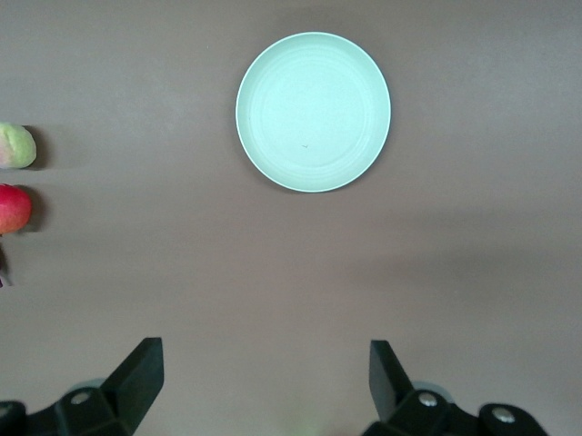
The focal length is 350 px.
The photo shows the fruit at pixel (15,200), relative to the plate at pixel (314,97), on the left.
Sliding the fruit at pixel (15,200) over to the plate at pixel (314,97) would move it in the image in this vertical direction: up.
